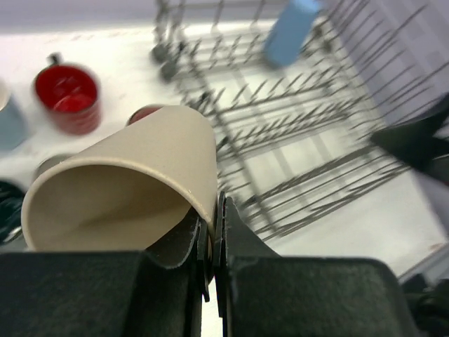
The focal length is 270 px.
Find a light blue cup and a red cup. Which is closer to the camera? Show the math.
Light blue cup: pixel (289, 33), depth ≈ 55.7 cm
Red cup: pixel (66, 88), depth ≈ 45.0 cm
Comparison: 45.0 < 55.7
Answer: red cup
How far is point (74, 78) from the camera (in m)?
0.44
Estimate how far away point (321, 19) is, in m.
0.80
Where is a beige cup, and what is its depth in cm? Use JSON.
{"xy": [114, 196], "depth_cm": 15.7}
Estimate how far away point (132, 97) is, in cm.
52.6
